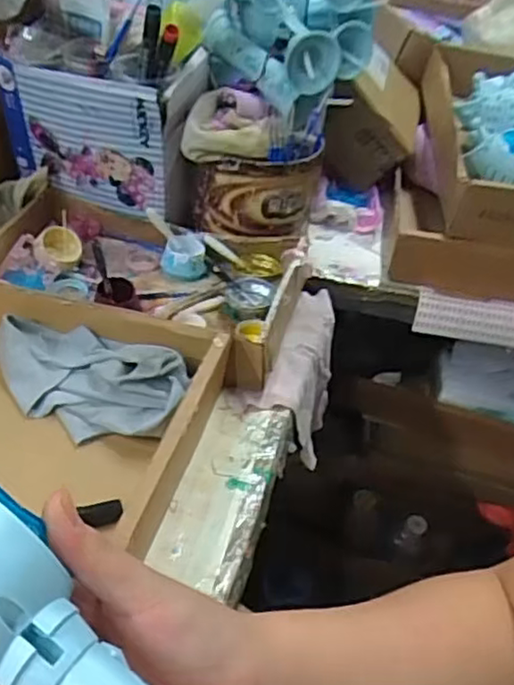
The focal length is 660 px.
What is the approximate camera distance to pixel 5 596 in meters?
0.206

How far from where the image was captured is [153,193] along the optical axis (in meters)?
0.690

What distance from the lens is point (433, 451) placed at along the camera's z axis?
0.919 metres

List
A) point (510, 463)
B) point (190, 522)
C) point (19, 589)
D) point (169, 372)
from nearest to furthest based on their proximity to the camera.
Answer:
1. point (19, 589)
2. point (190, 522)
3. point (169, 372)
4. point (510, 463)

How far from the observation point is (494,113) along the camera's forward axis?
30.70 inches

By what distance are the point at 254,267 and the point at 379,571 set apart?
21.85 inches

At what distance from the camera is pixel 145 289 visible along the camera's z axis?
0.667 metres

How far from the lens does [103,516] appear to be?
1.404ft

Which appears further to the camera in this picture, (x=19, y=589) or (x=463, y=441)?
(x=463, y=441)

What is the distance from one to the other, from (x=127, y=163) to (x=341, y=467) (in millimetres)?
541

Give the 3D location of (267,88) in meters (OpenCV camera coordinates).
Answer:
(0.007, -0.243, 0.683)

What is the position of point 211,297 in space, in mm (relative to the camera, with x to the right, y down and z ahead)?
(-47, -43, 660)

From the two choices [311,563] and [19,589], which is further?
[311,563]

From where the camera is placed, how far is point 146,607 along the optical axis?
9.69 inches

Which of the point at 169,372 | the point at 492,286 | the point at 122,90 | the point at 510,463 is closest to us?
the point at 169,372

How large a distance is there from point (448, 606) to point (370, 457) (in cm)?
57.7

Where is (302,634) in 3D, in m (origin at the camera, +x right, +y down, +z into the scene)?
(0.020, 0.132, 0.291)

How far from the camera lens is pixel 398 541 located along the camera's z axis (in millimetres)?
1019

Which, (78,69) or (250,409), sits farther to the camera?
(78,69)

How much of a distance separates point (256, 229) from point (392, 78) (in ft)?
1.159

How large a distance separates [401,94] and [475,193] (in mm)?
325

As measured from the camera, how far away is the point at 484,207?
2.229ft

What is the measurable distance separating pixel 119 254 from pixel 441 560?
2.260 feet
